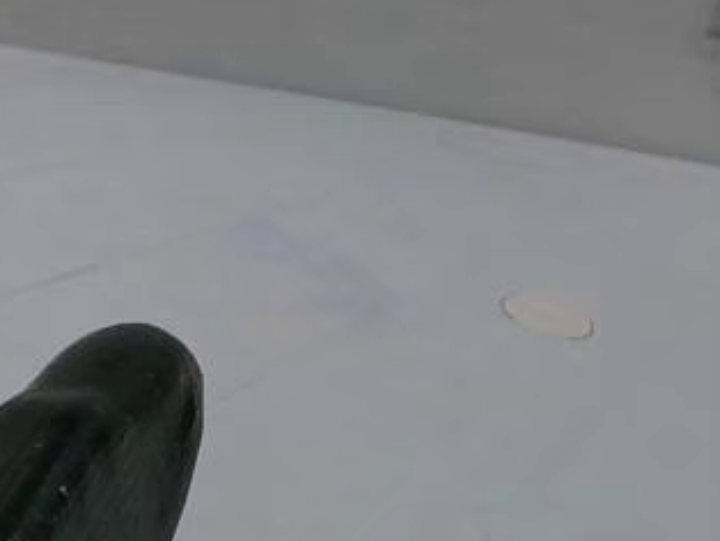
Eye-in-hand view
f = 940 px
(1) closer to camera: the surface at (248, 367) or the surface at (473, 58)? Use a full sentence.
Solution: From the camera's viewpoint, the closer of the surface at (248, 367) and the surface at (473, 58) is the surface at (248, 367).
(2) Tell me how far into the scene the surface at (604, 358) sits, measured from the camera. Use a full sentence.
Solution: The surface at (604, 358) sits 17.3 inches from the camera.
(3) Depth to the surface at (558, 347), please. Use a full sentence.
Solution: The estimated depth of the surface at (558, 347) from the camera is 17.4 inches.
